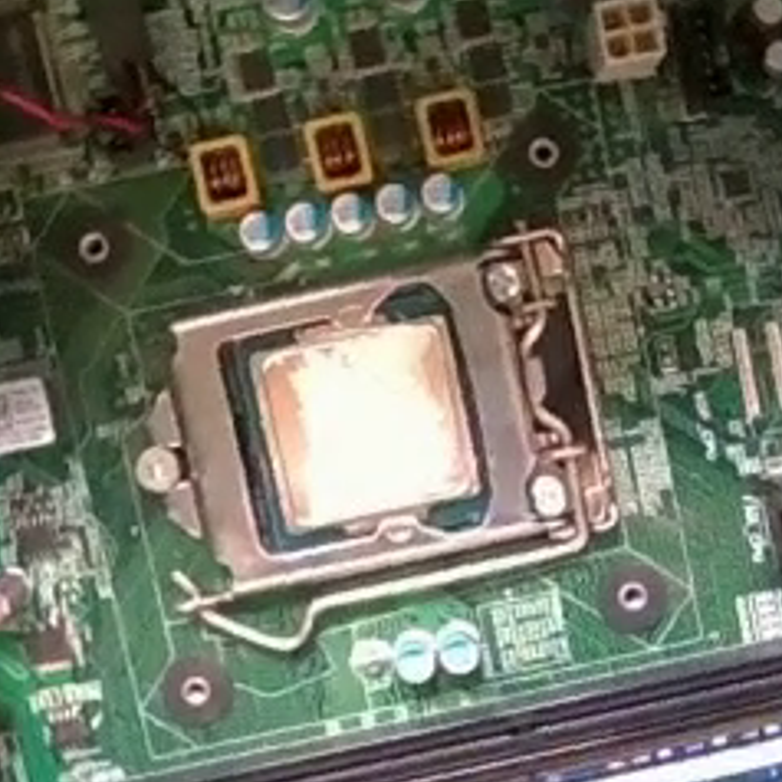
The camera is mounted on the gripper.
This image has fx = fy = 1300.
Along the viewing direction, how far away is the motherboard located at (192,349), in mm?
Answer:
209 mm
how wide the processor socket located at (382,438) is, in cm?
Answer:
5.1 cm
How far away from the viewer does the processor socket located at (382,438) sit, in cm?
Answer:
21.1 cm
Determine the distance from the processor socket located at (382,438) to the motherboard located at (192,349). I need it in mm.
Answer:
34 mm
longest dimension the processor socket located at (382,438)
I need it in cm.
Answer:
7.2 cm
